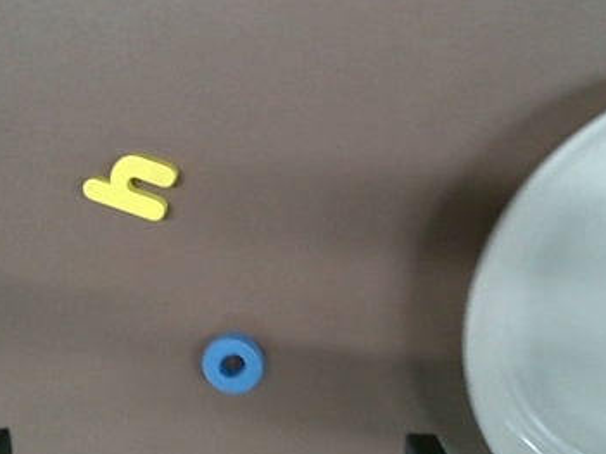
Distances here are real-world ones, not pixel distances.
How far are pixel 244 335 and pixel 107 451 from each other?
3.39 inches

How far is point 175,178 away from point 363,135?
3.02 inches

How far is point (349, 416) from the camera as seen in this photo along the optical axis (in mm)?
297

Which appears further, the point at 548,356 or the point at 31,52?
the point at 548,356

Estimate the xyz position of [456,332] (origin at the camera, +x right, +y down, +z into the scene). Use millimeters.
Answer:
(64, 44, 287)

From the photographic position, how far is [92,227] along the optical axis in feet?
0.902

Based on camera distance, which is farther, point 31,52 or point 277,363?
point 277,363

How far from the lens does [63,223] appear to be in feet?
0.900

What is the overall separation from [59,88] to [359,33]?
12.1 cm

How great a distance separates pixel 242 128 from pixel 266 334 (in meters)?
0.088

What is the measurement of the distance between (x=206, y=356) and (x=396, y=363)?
81 mm

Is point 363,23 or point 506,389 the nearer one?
point 363,23

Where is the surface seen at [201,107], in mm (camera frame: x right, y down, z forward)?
(-41, -47, 263)

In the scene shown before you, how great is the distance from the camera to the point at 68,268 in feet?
0.916

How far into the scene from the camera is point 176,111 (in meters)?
0.263

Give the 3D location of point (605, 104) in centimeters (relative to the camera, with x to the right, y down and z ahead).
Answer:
(11.6, -4.7, 26.4)

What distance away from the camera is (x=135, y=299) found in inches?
11.15

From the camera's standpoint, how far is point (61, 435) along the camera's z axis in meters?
0.300

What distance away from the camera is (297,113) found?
0.263 m

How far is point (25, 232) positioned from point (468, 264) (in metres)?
0.186

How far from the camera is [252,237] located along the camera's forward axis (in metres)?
0.276
